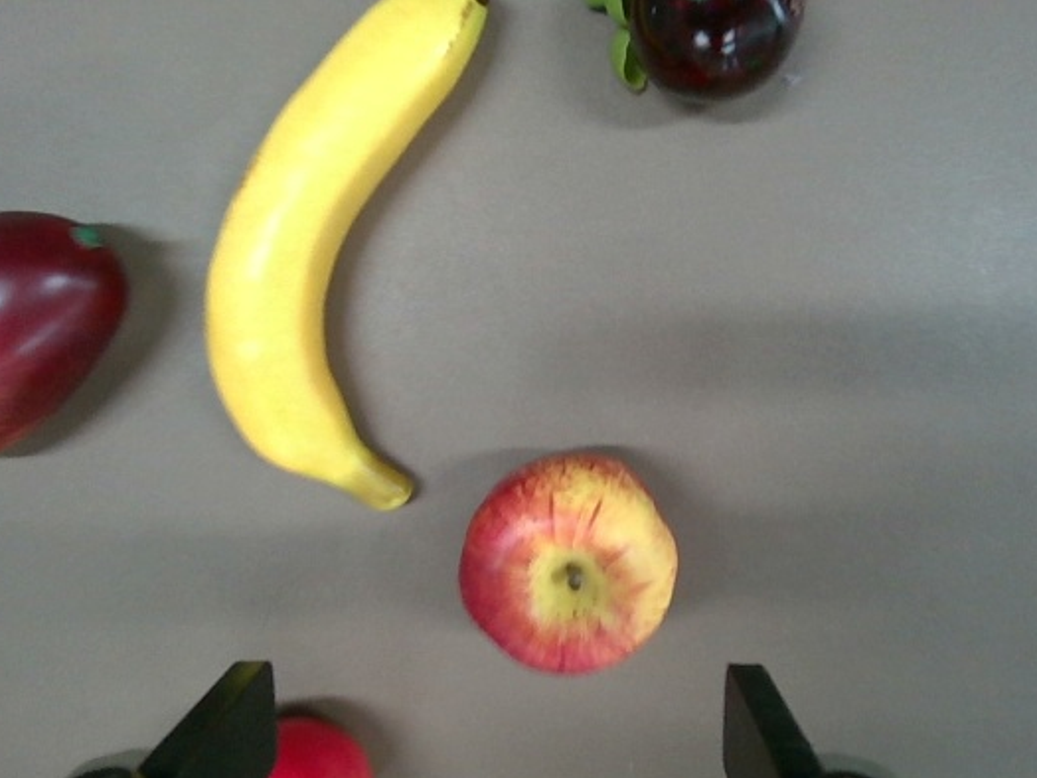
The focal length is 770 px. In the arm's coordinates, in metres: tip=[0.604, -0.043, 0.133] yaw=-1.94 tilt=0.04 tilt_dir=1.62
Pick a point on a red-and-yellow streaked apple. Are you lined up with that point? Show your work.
Red-and-yellow streaked apple: at (567, 563)
Spot straight below the gripper: (524, 585)
Gap right in the image ~ 0.015 m
Gap up in the image ~ 0.007 m
Image right, in the arm's axes = (cos(yaw), sin(yaw)) = (cos(-1.94), sin(-1.94)) = (-0.361, -0.933)
Image up, in the arm's axes = (-sin(yaw), cos(yaw)) = (0.933, -0.361)
Move = gap right * image right + gap up * image up = 0.015 * (-0.361, -0.933) + 0.007 * (0.933, -0.361) = (0.001, -0.017) m
Target = tip + move = (0.604, -0.043) + (0.001, -0.017) = (0.605, -0.060) m
Distance to move = sqrt(0.001**2 + (-0.017)**2) = 0.017 m
Lined up (within 0.02 m)? 0.017 < 0.02, so yes
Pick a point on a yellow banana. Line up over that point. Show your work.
Yellow banana: at (311, 235)
Spot straight below the gripper: (524, 585)
Gap right in the image ~ -0.071 m
Gap up in the image ~ 0.115 m
Image right, in the arm's axes = (cos(yaw), sin(yaw)) = (cos(-1.94), sin(-1.94)) = (-0.361, -0.933)
Image up, in the arm's axes = (-sin(yaw), cos(yaw)) = (0.933, -0.361)
Move = gap right * image right + gap up * image up = -0.071 * (-0.361, -0.933) + 0.115 * (0.933, -0.361) = (0.133, 0.025) m
Target = tip + move = (0.604, -0.043) + (0.133, 0.025) = (0.737, -0.018) m
Distance to move = sqrt(0.133**2 + 0.025**2) = 0.135 m
Lined up already (within 0.02 m)? 0.135 >= 0.02, so no
